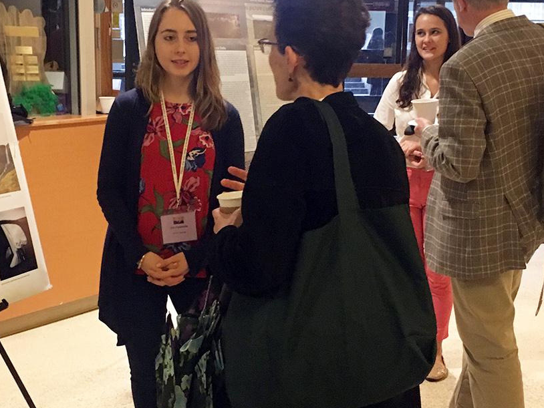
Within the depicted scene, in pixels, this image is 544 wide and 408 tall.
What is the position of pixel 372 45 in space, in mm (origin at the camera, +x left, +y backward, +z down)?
(-1374, -9862, -2205)

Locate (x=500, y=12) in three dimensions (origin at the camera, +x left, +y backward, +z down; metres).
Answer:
(-0.68, -2.18, -0.58)

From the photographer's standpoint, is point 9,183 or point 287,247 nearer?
point 287,247

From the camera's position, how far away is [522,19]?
7.08 feet

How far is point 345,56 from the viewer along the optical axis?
1376 mm

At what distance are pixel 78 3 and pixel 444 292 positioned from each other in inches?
101

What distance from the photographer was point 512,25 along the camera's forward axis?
7.01 feet

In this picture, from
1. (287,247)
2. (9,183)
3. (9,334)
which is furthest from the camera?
(9,334)

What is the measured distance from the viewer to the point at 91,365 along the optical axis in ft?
10.6

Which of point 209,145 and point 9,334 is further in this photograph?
point 9,334

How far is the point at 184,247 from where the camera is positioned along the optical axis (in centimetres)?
199

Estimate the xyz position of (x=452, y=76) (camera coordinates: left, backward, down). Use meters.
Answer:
(-0.52, -2.10, -0.37)

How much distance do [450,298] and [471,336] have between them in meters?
0.86

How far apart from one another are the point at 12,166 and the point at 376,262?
3.60ft

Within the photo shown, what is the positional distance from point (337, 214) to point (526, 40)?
116cm

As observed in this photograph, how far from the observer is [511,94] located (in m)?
2.09

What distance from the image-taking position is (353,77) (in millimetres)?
9818

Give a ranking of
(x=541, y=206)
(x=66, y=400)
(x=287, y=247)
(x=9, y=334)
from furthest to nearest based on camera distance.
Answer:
(x=9, y=334), (x=66, y=400), (x=541, y=206), (x=287, y=247)

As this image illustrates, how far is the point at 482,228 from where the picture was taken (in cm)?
214

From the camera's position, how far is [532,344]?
3682 mm

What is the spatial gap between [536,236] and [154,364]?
3.96 ft

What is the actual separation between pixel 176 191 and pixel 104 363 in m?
1.59

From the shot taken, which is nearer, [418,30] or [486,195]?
[486,195]
